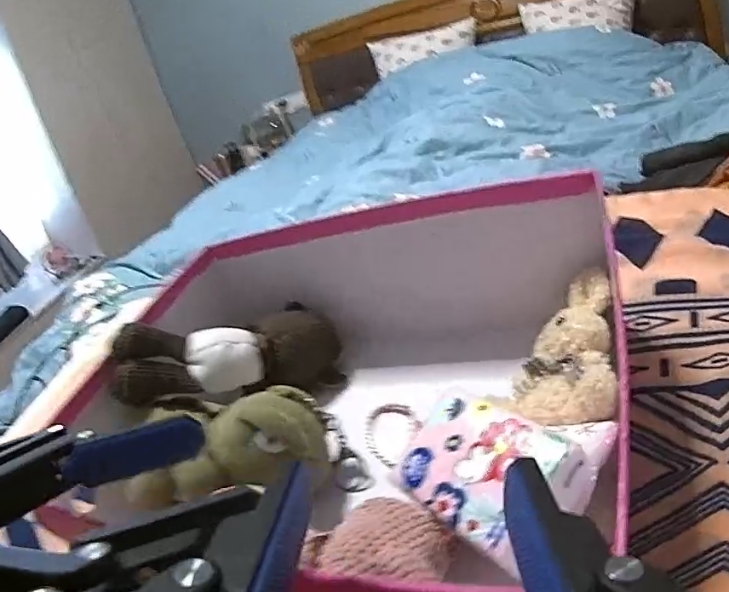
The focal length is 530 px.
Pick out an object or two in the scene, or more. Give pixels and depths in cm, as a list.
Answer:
- blue duvet (553, 113): 123.8 cm
- pack (468, 471): 19.2 cm

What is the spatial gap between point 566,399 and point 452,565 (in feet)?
0.306

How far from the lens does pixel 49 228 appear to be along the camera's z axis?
2370 mm

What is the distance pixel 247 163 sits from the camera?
2427 mm

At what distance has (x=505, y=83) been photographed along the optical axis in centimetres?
138.6

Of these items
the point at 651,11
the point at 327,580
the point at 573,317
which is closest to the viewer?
the point at 327,580

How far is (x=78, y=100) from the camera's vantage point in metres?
2.201

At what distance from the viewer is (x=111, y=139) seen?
7.802ft

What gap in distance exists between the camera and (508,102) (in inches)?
50.42

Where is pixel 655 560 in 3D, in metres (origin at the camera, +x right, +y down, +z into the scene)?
(0.123, 0.111, 0.176)

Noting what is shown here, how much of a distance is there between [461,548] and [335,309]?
0.210m

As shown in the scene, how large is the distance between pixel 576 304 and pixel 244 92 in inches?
99.94

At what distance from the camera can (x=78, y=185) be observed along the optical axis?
2223 mm

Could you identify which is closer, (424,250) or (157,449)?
(157,449)

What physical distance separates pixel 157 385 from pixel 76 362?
1.347 feet

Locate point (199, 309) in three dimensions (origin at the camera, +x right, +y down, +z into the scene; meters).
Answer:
(-0.125, 0.009, 0.386)

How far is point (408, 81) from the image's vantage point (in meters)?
1.723

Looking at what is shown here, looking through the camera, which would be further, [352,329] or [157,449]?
[352,329]
